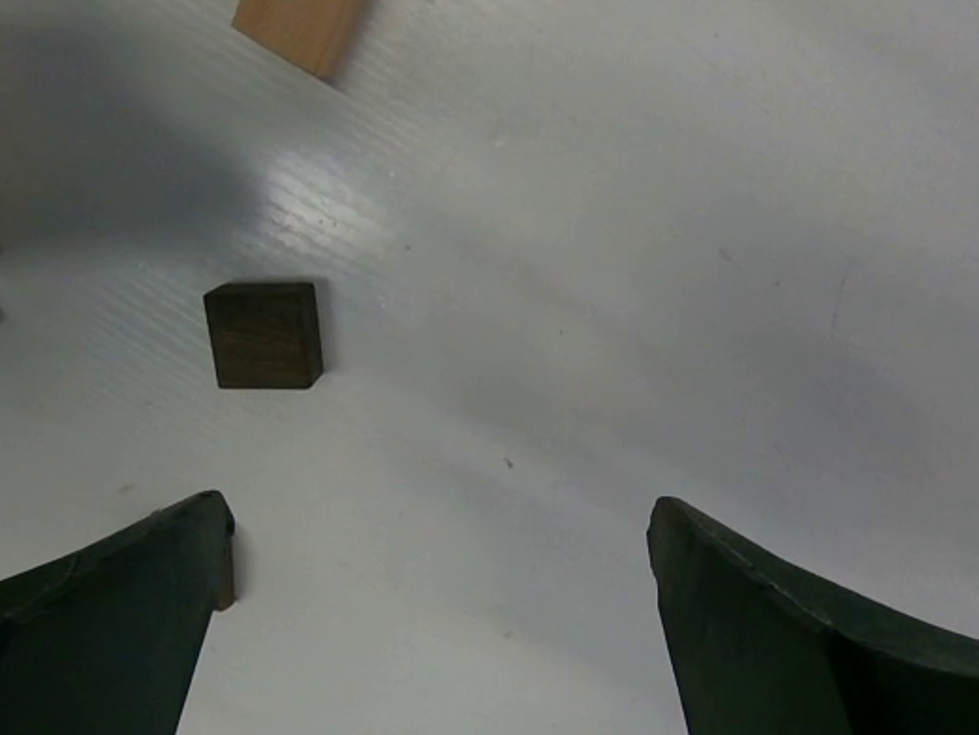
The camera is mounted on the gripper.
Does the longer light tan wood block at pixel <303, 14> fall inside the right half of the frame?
no
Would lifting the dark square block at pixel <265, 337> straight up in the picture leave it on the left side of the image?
yes
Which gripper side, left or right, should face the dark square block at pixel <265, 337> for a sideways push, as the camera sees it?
left
